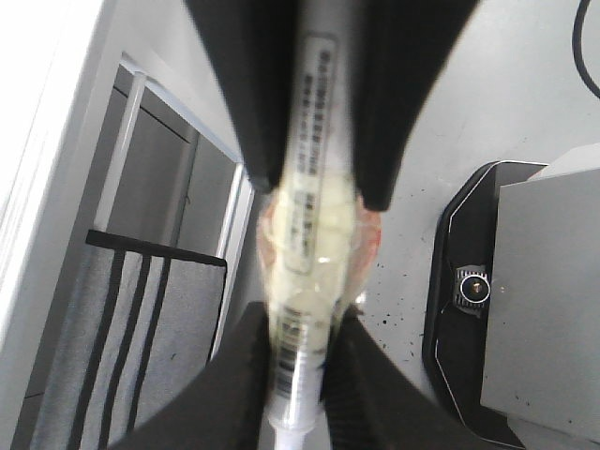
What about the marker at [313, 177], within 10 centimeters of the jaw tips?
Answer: yes
